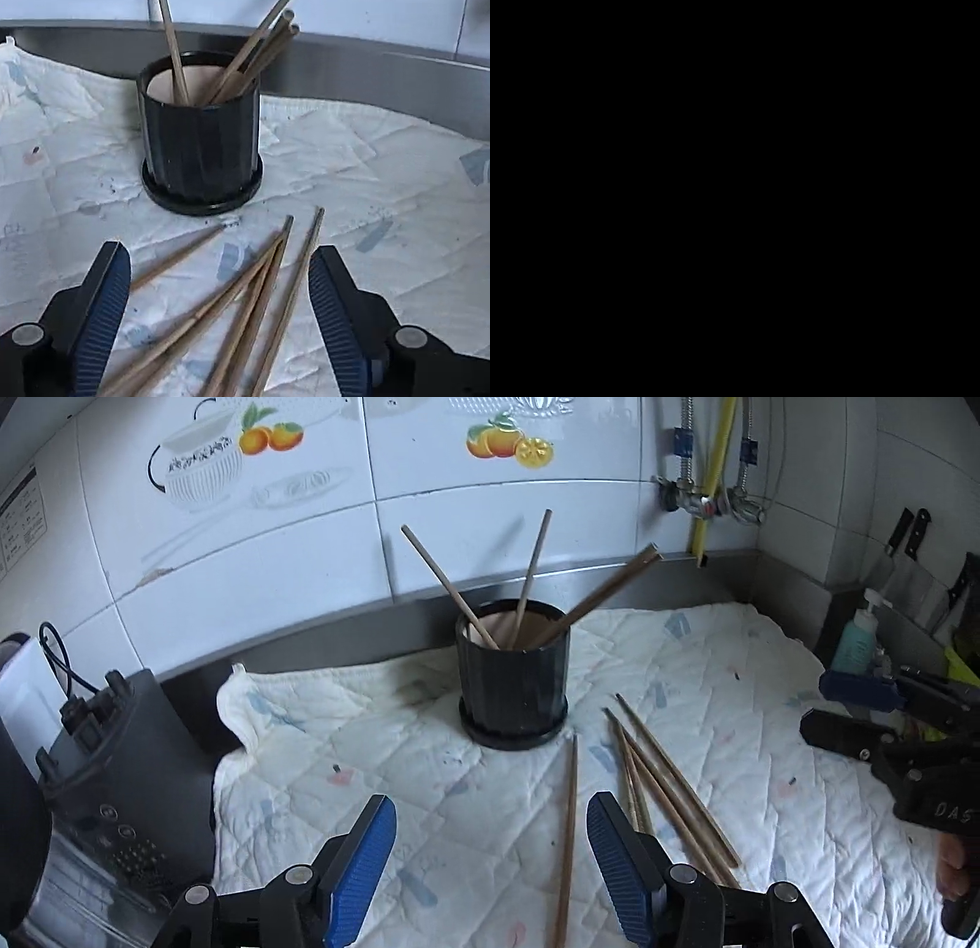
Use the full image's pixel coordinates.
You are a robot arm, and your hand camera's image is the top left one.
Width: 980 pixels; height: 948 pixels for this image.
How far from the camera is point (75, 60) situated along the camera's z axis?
46.1cm

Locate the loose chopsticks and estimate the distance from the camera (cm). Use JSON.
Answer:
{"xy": [238, 351], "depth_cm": 28.2}

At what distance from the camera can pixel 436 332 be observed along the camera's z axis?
0.290m

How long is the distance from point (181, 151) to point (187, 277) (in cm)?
10.1

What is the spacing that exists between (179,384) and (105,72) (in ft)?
1.165

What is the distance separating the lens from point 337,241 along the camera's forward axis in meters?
0.359

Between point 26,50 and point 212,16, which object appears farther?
point 26,50

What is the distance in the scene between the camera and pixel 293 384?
0.265m

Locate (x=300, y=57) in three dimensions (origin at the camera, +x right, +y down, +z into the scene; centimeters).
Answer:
(5.6, -13.8, 40.7)

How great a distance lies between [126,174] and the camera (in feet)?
1.368

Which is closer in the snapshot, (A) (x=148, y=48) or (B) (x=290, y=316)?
(B) (x=290, y=316)

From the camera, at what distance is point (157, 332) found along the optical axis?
0.962 feet

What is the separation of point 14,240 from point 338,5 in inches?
14.93

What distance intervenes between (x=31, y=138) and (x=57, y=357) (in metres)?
0.448

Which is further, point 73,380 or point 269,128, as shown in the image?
point 269,128

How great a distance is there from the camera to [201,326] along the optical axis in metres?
0.295

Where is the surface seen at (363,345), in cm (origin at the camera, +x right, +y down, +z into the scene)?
(2.4, 3.0, 8.1)

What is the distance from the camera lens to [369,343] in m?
0.082
